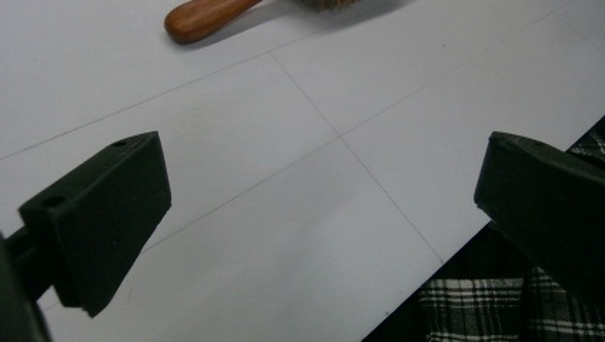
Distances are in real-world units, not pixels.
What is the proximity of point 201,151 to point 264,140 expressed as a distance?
41 millimetres

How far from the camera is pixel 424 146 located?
8.94 inches

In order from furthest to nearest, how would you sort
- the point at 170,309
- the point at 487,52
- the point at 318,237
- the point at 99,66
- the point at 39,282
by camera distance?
the point at 487,52
the point at 99,66
the point at 318,237
the point at 170,309
the point at 39,282

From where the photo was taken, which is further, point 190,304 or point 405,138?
point 405,138

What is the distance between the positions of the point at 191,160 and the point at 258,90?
2.84 inches

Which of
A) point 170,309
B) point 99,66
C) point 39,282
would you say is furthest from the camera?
point 99,66

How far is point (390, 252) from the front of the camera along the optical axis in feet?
0.620

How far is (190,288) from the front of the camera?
0.162 metres

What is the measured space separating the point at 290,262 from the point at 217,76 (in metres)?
0.143

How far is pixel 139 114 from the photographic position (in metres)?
0.202

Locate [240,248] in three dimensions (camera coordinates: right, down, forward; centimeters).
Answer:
(-3.4, 4.5, 17.5)

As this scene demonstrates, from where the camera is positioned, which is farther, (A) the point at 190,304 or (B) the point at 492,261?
(B) the point at 492,261

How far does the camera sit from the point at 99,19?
0.761ft

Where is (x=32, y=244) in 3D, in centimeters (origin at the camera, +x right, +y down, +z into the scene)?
(-5.0, 1.4, 5.7)

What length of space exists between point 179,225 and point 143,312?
0.152 feet

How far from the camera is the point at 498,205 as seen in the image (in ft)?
0.274

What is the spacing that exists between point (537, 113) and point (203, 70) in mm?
276

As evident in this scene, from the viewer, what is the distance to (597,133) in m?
0.309

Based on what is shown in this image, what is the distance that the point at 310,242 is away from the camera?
0.183m

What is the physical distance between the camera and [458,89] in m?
0.258

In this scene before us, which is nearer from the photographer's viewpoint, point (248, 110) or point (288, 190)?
point (288, 190)

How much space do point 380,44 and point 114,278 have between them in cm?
26.2

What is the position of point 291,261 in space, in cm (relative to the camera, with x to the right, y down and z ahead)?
(-0.5, 5.2, 17.7)
